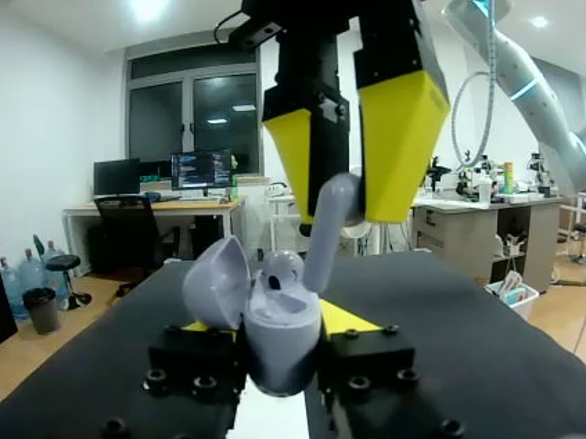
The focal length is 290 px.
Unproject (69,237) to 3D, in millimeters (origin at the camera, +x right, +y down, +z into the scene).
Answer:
(-2137, 228, 2211)

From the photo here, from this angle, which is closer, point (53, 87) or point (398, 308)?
point (398, 308)

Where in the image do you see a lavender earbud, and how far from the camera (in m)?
(331, 208), 0.074 m

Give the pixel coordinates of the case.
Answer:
(283, 324)

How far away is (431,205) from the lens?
4.878 feet

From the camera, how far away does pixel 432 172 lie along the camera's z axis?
1.730 meters

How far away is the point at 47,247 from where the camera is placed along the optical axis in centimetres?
189.3

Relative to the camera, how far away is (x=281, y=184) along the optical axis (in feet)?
8.352

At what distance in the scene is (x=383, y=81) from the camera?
68 millimetres

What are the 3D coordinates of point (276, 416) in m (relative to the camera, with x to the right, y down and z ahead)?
(-0.013, 0.186, 0.228)

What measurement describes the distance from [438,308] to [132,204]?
1895 millimetres

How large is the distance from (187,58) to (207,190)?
5.295 feet

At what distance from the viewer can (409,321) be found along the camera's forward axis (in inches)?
15.42

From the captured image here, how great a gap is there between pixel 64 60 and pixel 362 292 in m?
3.220

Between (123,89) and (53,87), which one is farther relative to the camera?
(123,89)

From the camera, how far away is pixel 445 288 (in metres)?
0.483

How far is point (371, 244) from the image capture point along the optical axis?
4.303 ft

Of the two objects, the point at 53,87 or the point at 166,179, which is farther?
the point at 166,179

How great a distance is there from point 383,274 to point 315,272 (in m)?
0.547
